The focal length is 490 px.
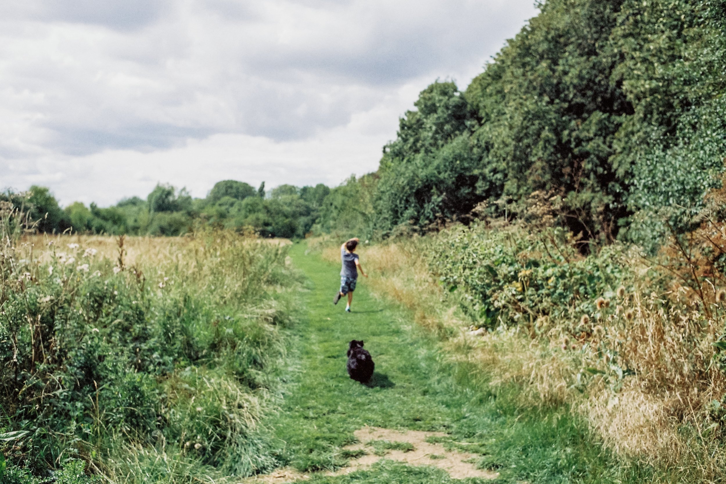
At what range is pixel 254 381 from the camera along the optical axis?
577 centimetres

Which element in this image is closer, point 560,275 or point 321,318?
point 560,275

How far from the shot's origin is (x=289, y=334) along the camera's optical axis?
841cm

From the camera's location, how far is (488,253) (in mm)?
7629

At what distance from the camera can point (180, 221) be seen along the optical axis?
17.2 metres

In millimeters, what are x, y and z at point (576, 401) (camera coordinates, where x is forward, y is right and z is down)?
(4375, 1891, 1409)

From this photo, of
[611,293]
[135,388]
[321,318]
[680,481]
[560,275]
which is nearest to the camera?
[680,481]

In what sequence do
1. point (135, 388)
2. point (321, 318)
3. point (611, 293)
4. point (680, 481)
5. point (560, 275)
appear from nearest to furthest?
point (680, 481)
point (135, 388)
point (611, 293)
point (560, 275)
point (321, 318)

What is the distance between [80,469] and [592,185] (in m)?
17.3

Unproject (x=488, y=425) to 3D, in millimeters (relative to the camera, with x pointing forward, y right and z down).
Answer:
(4852, 1228, 1799)

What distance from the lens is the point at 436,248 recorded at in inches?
449

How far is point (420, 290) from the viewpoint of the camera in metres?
10.8

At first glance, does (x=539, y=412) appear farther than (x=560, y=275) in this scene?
No

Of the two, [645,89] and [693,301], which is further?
[645,89]

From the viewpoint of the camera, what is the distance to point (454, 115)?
2811 cm

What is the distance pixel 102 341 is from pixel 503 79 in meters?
20.7

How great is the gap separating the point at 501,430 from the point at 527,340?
5.72ft

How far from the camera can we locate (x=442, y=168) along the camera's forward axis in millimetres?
23266

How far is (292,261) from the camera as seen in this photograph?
24.2m

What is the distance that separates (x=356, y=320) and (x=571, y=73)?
39.5ft

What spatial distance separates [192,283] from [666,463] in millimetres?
6983

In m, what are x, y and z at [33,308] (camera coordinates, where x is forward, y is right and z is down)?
(4.07, -2.72, 0.55)

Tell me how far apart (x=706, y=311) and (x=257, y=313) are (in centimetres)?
622
